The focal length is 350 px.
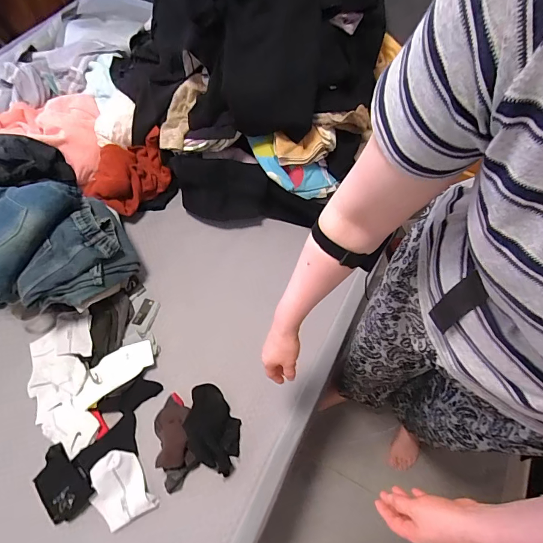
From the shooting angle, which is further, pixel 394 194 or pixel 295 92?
pixel 295 92

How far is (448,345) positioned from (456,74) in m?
0.316

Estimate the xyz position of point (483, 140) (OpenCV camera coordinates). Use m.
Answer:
(0.150, -0.093, 0.250)

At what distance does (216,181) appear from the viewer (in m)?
1.006

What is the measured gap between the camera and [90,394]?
81.5 cm

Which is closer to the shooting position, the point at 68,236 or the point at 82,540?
the point at 82,540

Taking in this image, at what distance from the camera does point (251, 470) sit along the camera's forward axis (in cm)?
76.7

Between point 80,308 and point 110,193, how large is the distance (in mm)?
381

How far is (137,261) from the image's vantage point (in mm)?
963

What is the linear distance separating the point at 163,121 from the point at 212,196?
298mm

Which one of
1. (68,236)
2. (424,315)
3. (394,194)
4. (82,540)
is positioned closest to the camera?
(394,194)

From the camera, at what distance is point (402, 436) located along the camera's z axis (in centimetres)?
120.6

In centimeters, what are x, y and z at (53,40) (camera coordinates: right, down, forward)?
(-96.3, -101.9, 155.5)

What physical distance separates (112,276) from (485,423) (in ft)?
2.798

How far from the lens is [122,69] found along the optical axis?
1164 mm

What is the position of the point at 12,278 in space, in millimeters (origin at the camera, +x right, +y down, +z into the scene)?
(-614, 16, 834)

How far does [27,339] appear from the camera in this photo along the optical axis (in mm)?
939

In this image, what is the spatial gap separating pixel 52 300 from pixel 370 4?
118.1 centimetres

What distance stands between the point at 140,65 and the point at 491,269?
1.199 meters

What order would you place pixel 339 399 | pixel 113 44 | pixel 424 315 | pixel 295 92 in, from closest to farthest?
pixel 424 315 → pixel 295 92 → pixel 339 399 → pixel 113 44

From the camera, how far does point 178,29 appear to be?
97.5 centimetres

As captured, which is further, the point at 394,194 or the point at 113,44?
the point at 113,44

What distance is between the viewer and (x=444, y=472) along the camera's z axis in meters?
1.203
